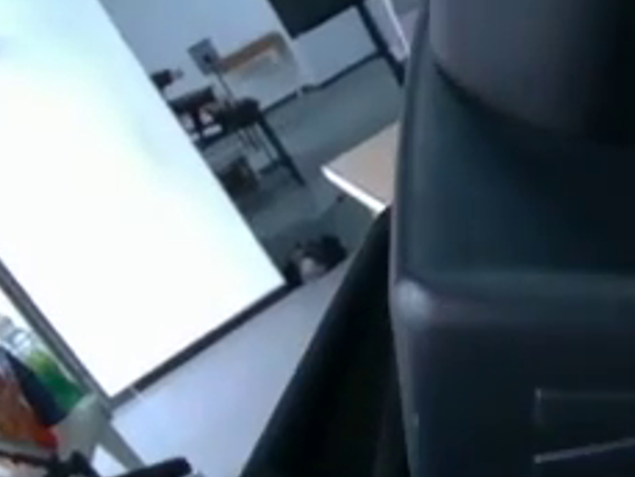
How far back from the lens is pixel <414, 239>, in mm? 65 millimetres
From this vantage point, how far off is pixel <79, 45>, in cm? 327 centimetres
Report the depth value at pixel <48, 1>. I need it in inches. 127 inches
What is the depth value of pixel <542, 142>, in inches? 3 inches
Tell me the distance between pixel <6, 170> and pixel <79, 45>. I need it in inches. 19 inches
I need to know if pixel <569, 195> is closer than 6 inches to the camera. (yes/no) yes
